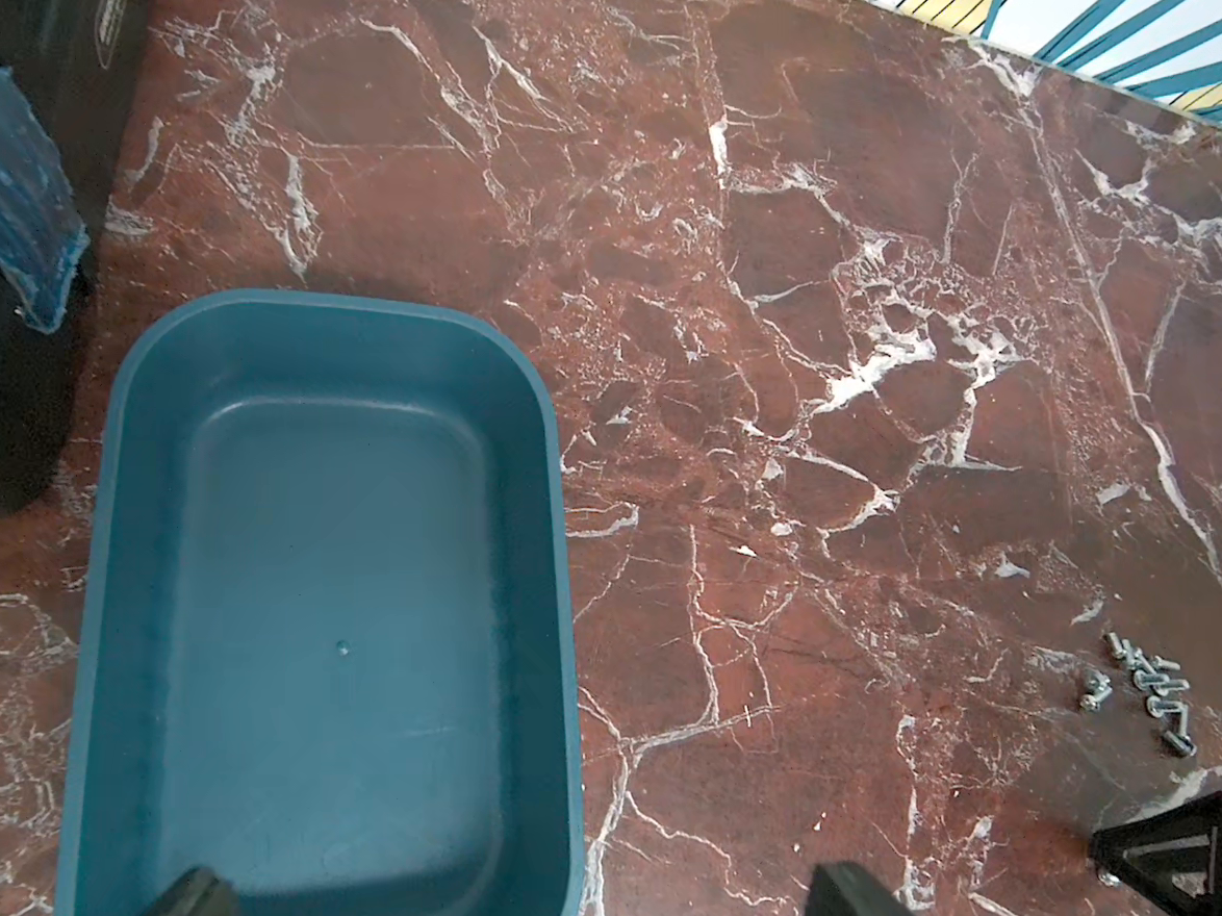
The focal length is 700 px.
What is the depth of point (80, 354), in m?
0.308
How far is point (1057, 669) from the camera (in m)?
0.410
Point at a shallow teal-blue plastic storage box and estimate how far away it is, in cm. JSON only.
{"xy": [324, 631], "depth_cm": 30.0}
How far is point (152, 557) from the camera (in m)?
0.274
